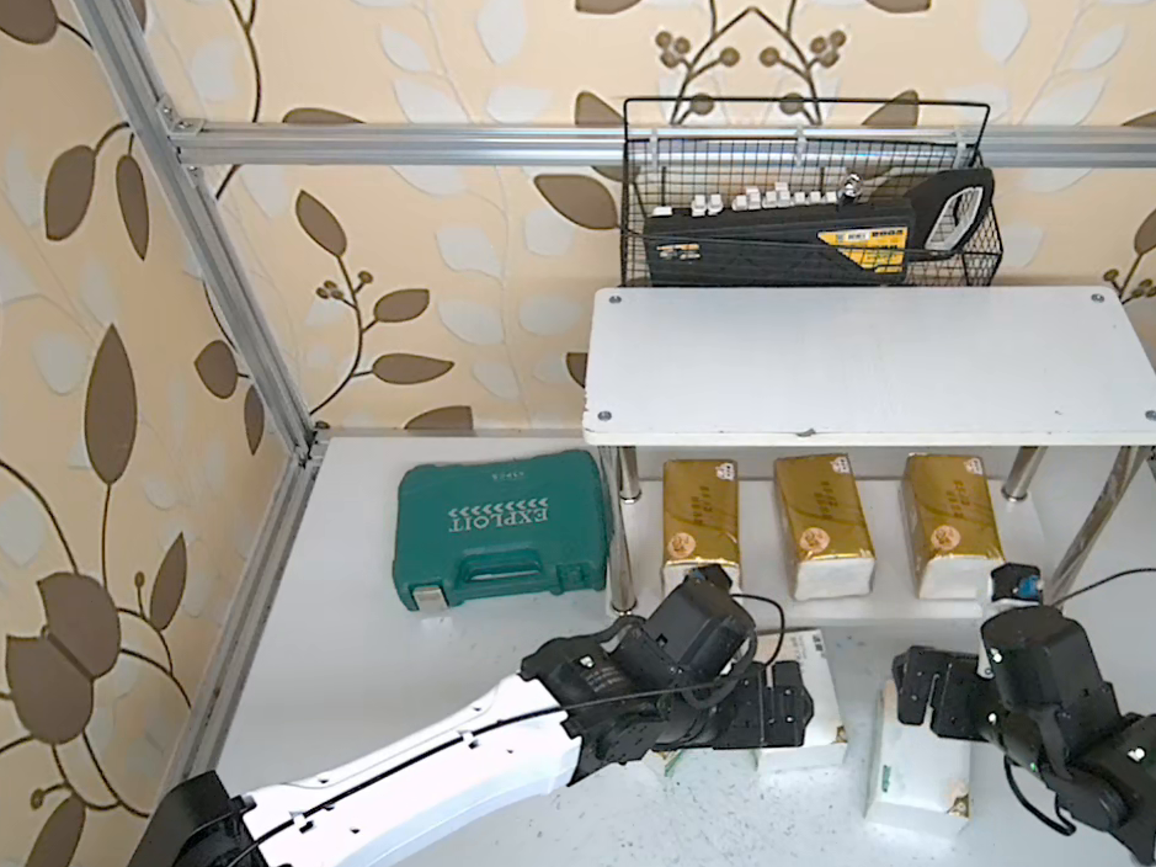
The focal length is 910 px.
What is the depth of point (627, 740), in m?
0.569
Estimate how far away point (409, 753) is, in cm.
49.2
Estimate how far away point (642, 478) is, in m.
1.069
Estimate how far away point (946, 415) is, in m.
0.763
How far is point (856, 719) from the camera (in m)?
0.967
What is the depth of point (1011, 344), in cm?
82.5
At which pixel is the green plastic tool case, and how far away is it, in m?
(472, 530), 1.066 m
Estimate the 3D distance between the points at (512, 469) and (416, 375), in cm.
20.3
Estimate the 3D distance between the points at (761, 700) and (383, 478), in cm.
69.7
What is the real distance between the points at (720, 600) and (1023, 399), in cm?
35.0
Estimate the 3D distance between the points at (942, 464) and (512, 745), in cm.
66.4
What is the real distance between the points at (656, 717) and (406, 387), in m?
0.785
